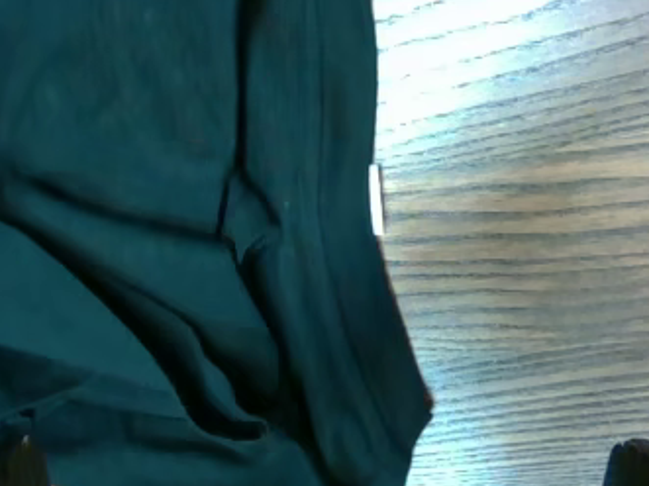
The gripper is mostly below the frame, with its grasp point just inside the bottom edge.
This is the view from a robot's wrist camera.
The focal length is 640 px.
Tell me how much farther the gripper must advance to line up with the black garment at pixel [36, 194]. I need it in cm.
roughly 16.9 cm

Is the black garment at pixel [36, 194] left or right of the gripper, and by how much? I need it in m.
0.118 m to the left

